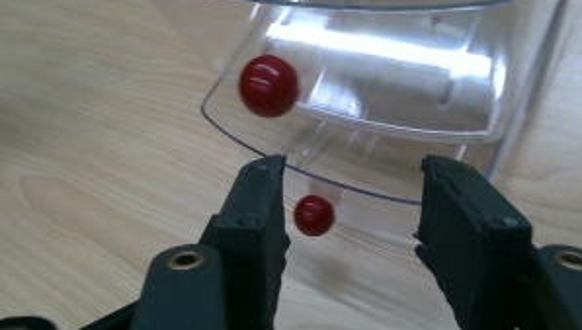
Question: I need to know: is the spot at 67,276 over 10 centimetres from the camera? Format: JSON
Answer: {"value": true}

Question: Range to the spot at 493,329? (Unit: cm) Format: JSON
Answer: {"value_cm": 7}

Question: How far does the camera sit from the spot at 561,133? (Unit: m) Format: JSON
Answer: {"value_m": 0.21}

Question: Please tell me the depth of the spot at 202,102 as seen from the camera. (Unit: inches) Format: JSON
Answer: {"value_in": 11}

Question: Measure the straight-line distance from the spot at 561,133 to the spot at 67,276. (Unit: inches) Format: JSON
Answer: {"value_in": 10}

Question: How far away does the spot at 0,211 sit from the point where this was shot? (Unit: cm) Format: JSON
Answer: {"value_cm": 26}

